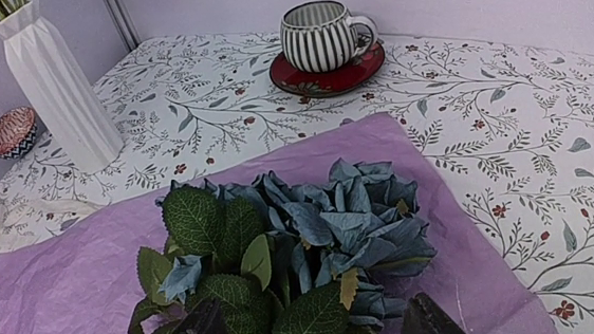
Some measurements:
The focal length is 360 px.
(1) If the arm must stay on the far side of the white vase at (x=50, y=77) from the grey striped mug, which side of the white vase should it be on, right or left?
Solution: Left.
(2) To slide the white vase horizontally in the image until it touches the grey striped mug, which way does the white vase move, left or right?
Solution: Right.
